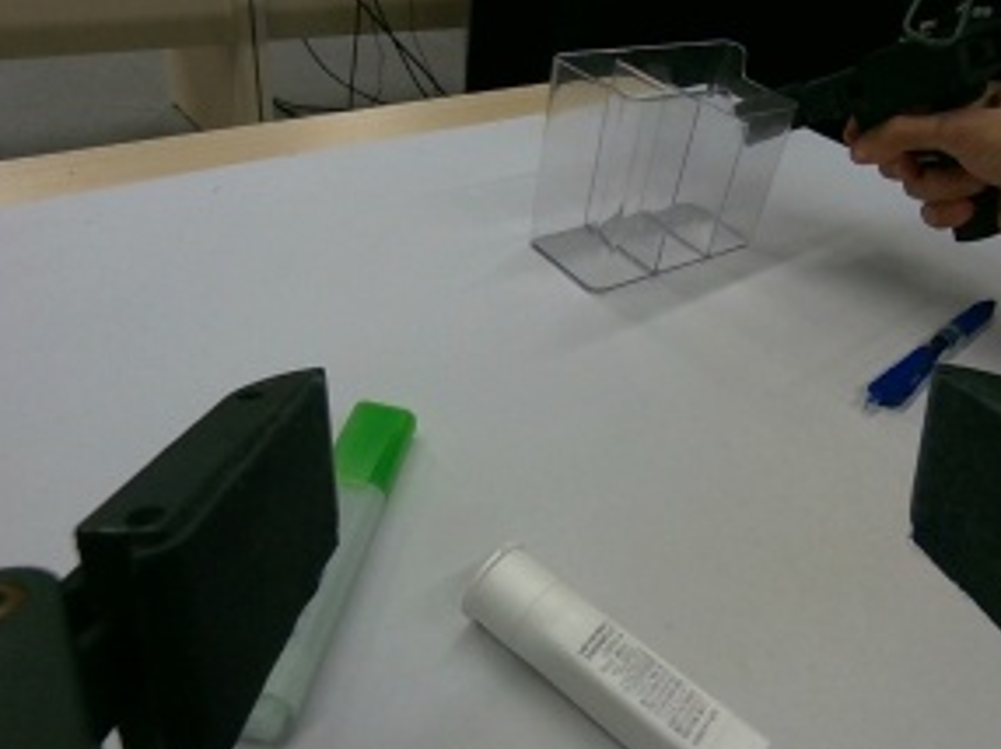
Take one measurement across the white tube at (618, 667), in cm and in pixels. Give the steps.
Actual span ≈ 2.3 cm
Opposite edges: (585, 711), (639, 642)
Span in pixels = √((639 - 585)² + (711 - 642)²) = 88 px
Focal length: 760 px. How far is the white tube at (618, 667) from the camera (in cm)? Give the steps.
Depth = focal length × actual span / span in pixels = 760 × 2.3 / 88 = 19.9 cm
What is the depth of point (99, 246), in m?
0.35
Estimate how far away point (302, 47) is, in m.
2.03
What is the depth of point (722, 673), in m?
0.23
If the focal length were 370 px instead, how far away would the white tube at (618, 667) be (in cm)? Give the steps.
Depth = focal length × actual span / span in pixels = 370 × 2.3 / 88 = 9.7 cm
